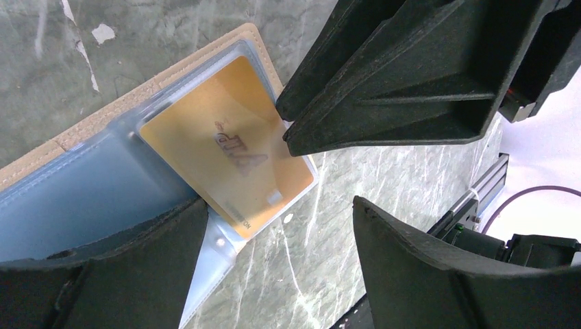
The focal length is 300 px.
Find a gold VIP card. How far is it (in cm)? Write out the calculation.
Position in the image: (214, 135)
Edge pixels: (191, 185), (282, 120)
Size in the image = √((282 − 191)² + (185 − 120)²) = 112 px
Actual size ≈ 5.4 cm
Depth = focal length × actual size / size in the image = 300 × 5.4 / 112 = 14.5 cm
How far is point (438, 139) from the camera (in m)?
0.12
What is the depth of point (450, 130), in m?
0.12
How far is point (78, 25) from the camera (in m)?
0.11
